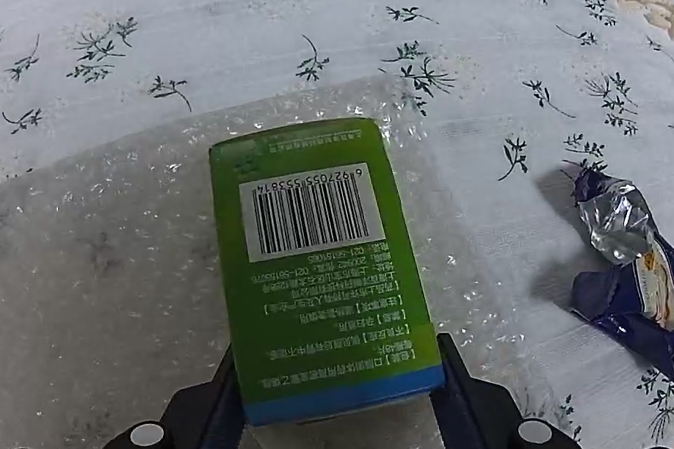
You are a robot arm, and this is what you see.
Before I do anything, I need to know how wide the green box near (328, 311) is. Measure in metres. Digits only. 0.045
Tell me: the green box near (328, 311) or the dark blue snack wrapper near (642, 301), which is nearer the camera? green box
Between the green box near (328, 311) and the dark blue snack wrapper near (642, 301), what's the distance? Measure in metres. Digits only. 0.115
